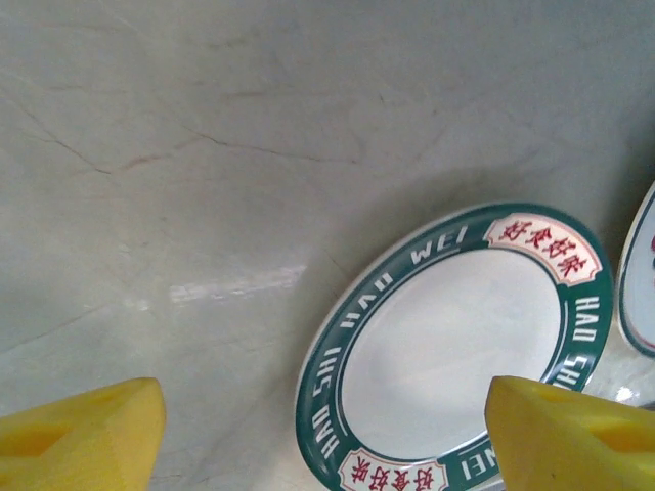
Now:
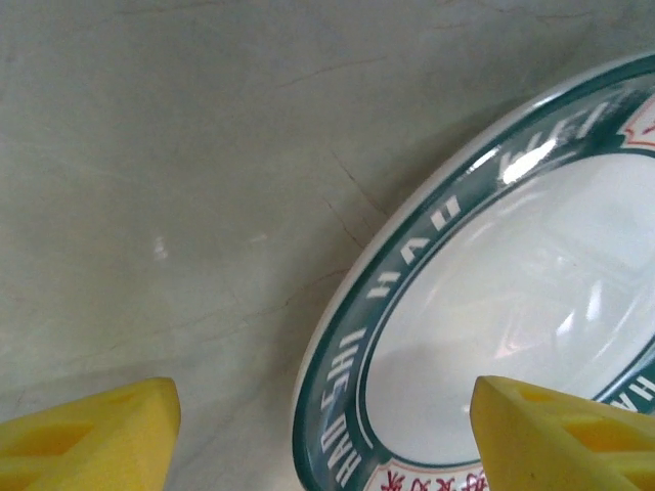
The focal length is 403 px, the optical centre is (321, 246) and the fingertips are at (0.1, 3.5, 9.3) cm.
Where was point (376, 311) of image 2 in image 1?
[346, 336]
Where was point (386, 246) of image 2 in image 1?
[349, 297]
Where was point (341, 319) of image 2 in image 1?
[324, 339]
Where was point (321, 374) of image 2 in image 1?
[314, 372]
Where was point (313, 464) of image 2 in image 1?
[308, 436]
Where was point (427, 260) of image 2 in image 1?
[376, 307]
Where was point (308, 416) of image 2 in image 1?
[306, 399]
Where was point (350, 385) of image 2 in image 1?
[331, 385]
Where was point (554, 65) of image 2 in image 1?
[444, 202]
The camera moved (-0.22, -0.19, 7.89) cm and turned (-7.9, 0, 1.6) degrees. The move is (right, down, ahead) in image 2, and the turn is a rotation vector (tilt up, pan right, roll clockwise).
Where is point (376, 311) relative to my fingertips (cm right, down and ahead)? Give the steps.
Match in image 1: (346, 336)
Lens distortion: small
Without the rotation = (346, 336) rotated by (7.9, 0, -1.6) degrees = (347, 278)
Disparity in y = 278 - 311 = -33 px
Pixels from centre = 278 - 246 = 32 px
Depth = (focal length * move down - pixels from centre * move ahead) / disparity = (403 * (-0.19) - 32 * 7.89) / (-33) = (-76.57 - 252.48) / (-33) = -329.05 / (-33) = 10.0 cm
Right of the camera = (x - centre x) * depth / focal length = (376 - 321) * 10.0 / 403 = 1.4 cm
Down from the camera = (y - centre y) * depth / focal length = (311 - 246) * 10.0 / 403 = 1.6 cm
Offset = (right, down, depth) - fingertips = (1.4, 1.6, 10.0) - (0.1, 3.5, 9.3) = (1.3, -1.9, 0.7) cm
Between the fingers? maybe
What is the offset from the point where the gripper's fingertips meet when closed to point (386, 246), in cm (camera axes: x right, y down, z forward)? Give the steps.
Match in image 1: (349, 297)
Lens distortion: small
Without the rotation = (349, 297) rotated by (7.9, 0, -1.6) degrees = (349, 240)
Disparity in x = 349 - 386 = -37 px
Pixels from centre = 349 - 321 = 28 px
Depth = (focal length * move right - pixels from centre * move ahead) / disparity = (403 * (-0.22) - 28 * 7.89) / (-37) = (-88.66 - 220.92) / (-37) = -309.58 / (-37) = 8.4 cm
Right of the camera = (x - centre x) * depth / focal length = (386 - 321) * 8.4 / 403 = 1.4 cm
Down from the camera = (y - centre y) * depth / focal length = (246 - 246) * 8.4 / 403 = 0.0 cm
Offset = (right, down, depth) - fingertips = (1.4, 0.0, 8.4) - (0.1, 3.5, 9.3) = (1.3, -3.5, -0.9) cm
Between the fingers? no
